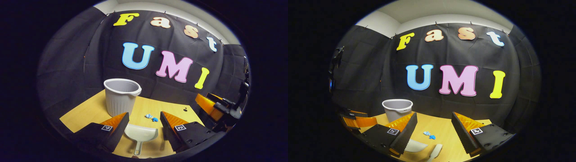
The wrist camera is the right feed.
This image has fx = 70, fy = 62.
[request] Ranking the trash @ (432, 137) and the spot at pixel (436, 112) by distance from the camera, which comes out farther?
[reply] The spot at pixel (436, 112)
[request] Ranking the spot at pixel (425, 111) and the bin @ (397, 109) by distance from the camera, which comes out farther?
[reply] The spot at pixel (425, 111)
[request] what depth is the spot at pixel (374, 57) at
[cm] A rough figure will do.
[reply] 72 centimeters
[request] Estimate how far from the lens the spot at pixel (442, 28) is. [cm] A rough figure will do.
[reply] 67 centimeters
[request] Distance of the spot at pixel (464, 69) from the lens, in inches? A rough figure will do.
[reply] 24 inches
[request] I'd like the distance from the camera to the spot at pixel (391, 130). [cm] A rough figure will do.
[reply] 6 centimeters
